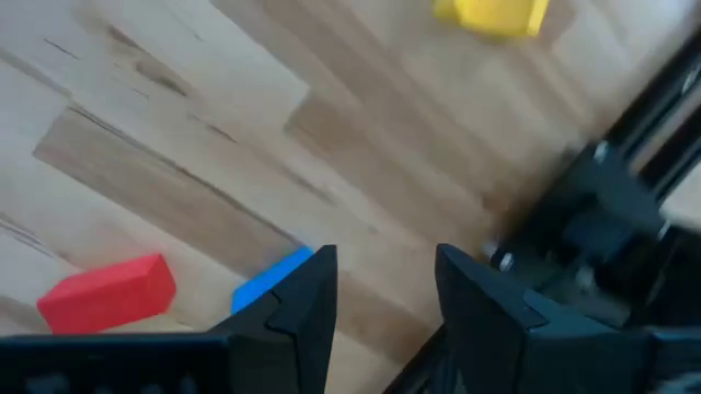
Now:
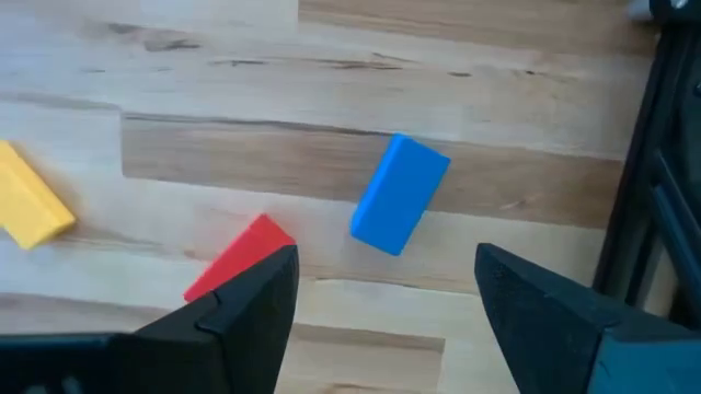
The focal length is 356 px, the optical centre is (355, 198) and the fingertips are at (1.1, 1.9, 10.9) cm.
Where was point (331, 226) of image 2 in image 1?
[214, 288]
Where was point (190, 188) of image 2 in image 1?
[102, 200]
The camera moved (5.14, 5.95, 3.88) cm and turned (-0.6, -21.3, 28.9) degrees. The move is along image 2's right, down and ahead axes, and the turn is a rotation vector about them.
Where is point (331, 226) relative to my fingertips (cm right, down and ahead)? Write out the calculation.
In image 1: (214, 288)
Lens distortion: small
Without the rotation = (214, 288) rotated by (0.6, 21.3, -28.9) degrees = (404, 302)
Shift in y = 302 − 226 = 76 px
Pixels from centre = 302 − 198 = 104 px
Depth = (focal length × move down − pixels from centre × move ahead) / shift = (356 × 5.95 − 104 × 3.88) / 76 = (2118.2 − 403.52) / 76 = 1714.68 / 76 = 22.6 cm
Right of the camera = (x − centre x) × depth / focal length = (331 − 355) × 22.6 / 356 = -1.5 cm
Down from the camera = (y − centre y) × depth / focal length = (226 − 198) × 22.6 / 356 = 1.8 cm
Offset = (right, down, depth) − fingertips = (-1.5, 1.8, 22.6) − (1.1, 1.9, 10.9) = (-2.6, -0.1, 11.7) cm
Is that point where the fingertips would close? no
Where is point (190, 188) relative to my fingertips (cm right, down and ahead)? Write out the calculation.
In image 1: (102, 200)
Lens distortion: small
Without the rotation = (102, 200) rotated by (0.6, 21.3, -28.9) degrees = (286, 270)
Shift in x = 286 − 190 = 96 px
Pixels from centre = 286 − 355 = -69 px
Depth = (focal length × move right − pixels from centre × move ahead) / shift = (356 × 5.14 − (-69) × 3.88) / 96 = (1829.84 − (-267.72)) / 96 = 2097.56 / 96 = 21.8 cm
Right of the camera = (x − centre x) × depth / focal length = (190 − 355) × 21.8 / 356 = -10.1 cm
Down from the camera = (y − centre y) × depth / focal length = (188 − 198) × 21.8 / 356 = -0.6 cm
Offset = (right, down, depth) − fingertips = (-10.1, -0.6, 21.8) − (1.1, 1.9, 10.9) = (-11.2, -2.5, 10.9) cm
Is that point where the fingertips would close? no
